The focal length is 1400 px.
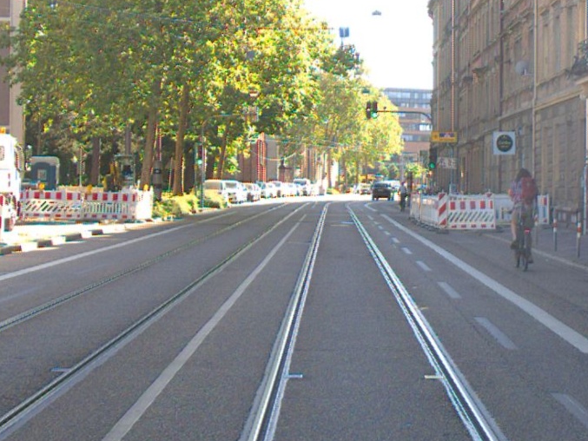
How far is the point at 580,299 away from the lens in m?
19.5

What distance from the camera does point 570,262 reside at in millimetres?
28249

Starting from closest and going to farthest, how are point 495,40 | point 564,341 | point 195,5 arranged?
point 564,341
point 195,5
point 495,40

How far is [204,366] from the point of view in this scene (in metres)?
11.8

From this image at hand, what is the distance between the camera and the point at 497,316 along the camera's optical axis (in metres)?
16.5

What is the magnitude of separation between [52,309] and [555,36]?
34.3 metres

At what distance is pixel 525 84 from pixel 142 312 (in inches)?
1618

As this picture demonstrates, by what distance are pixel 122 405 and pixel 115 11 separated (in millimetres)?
41197

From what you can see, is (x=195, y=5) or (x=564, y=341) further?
(x=195, y=5)

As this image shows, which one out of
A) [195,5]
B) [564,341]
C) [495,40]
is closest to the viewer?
[564,341]

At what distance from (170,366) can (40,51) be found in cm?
4389

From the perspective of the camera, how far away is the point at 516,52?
59052mm

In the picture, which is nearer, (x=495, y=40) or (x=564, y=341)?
(x=564, y=341)

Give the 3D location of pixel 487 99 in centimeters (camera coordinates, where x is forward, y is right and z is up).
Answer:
(6880, 959, 569)

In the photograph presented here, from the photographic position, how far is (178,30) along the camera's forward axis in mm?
52425

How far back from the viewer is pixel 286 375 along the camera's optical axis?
11.8 metres

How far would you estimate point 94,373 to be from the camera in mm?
11306

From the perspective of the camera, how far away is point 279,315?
16.5 m

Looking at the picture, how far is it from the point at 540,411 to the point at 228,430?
227cm

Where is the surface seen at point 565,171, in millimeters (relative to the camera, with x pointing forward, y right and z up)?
(46082, 9007, 1534)

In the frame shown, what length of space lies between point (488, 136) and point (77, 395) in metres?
60.9

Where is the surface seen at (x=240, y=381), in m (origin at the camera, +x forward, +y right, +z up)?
(11.02, -0.42, -1.20)
